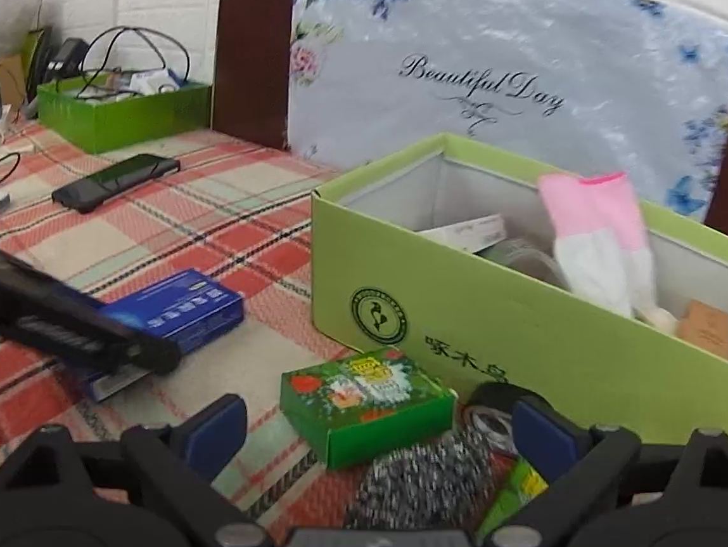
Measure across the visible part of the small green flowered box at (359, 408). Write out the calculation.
True size ≈ 7.1 cm
Endpoints: (292, 427), (444, 386)
Size in pixels = √((444 − 292)² + (427 − 386)²) = 157 px
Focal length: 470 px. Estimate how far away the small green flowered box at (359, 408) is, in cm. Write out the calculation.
Distance = focal length × true size ÷ size in pixels = 470 × 7.1 ÷ 157 = 21.3 cm
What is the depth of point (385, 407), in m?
0.192
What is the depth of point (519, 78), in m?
0.397
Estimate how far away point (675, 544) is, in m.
0.047
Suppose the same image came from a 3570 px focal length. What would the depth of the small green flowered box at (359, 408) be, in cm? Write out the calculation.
Distance = focal length × true size ÷ size in pixels = 3570 × 7.1 ÷ 157 = 161.4 cm
